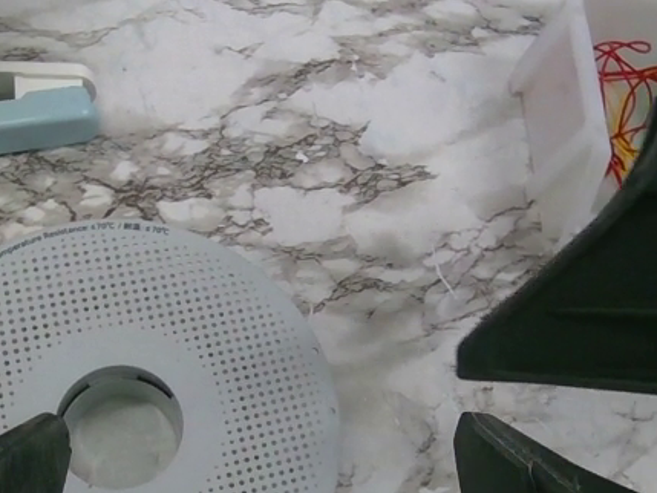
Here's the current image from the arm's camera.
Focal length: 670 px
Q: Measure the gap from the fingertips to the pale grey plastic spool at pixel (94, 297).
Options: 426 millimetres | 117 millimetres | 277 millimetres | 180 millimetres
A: 180 millimetres
